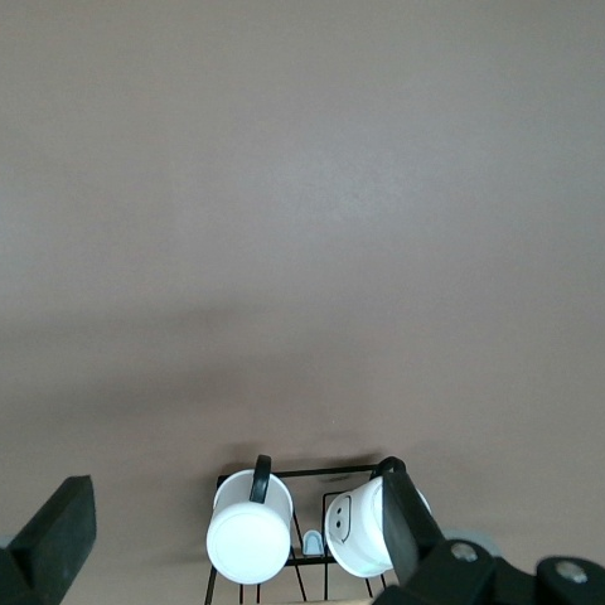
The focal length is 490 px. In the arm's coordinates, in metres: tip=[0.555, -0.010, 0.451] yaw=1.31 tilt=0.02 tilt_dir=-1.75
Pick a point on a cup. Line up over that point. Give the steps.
Cup: at (252, 504)
Spot straight below the gripper: (268, 310)
Offset right in the image ≈ -0.016 m
Offset up in the image ≈ -0.181 m
Image right, in the arm's axes = (cos(yaw), sin(yaw)) = (cos(1.31), sin(1.31)) = (0.258, 0.966)
Image up, in the arm's axes = (-sin(yaw), cos(yaw)) = (-0.966, 0.258)
Move = offset right · image right + offset up · image up = -0.016 · (0.258, 0.966) + (-0.181) · (-0.966, 0.258) = (0.171, -0.062) m
New position = tip + move = (0.555, -0.010) + (0.171, -0.062) = (0.726, -0.072) m
Distance to move = √(0.171² + (-0.062)²) = 0.182 m
Lined up already (within 0.02 m)? 0.182 ≥ 0.02, so no
